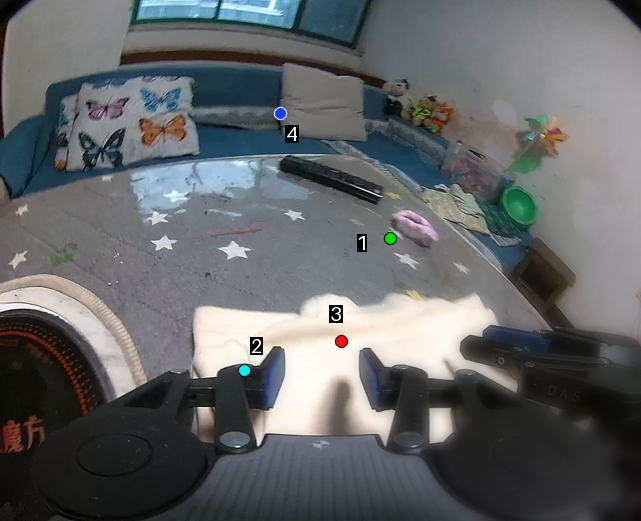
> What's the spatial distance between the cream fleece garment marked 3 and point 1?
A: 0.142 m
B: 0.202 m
B
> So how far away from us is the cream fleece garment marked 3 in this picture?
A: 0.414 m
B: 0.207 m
B
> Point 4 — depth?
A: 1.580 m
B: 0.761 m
A
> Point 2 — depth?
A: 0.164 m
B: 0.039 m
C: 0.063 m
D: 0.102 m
D
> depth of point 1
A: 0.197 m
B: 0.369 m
B
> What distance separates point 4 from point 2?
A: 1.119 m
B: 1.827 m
B
